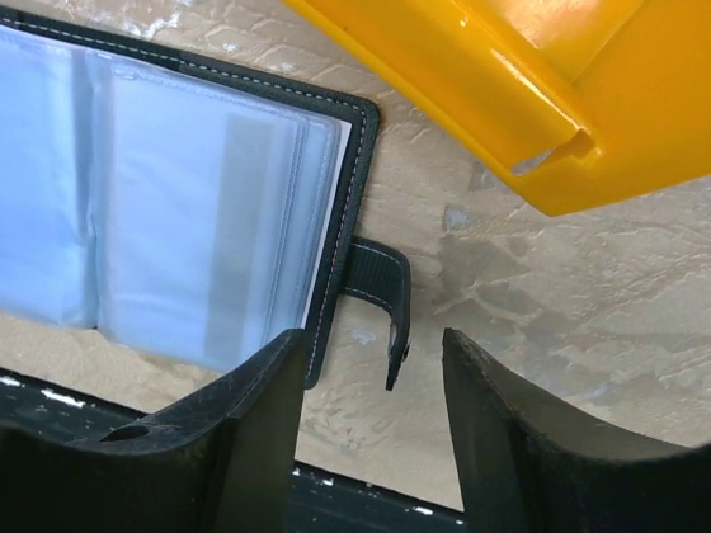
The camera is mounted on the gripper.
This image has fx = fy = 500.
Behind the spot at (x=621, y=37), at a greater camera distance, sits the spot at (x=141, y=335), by 0.06 metres.
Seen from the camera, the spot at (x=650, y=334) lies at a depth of 0.16 metres.
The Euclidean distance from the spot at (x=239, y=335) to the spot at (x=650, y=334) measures 0.14 metres.
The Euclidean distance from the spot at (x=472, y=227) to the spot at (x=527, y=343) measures 0.05 metres.
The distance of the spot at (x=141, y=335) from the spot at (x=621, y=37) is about 0.17 metres.
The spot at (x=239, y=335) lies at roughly 0.17 metres from the camera.
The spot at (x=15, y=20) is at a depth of 0.14 metres.
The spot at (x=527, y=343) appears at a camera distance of 0.17 metres.
